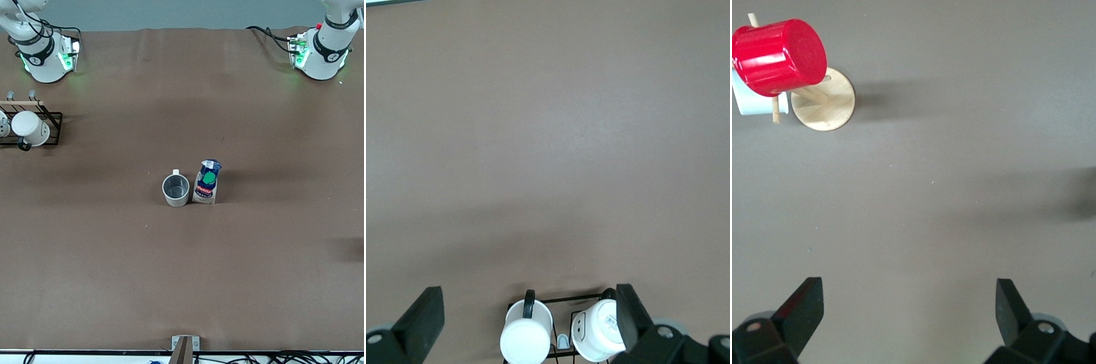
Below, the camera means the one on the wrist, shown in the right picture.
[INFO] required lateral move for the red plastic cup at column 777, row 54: left
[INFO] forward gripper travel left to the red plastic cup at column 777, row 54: 14 cm
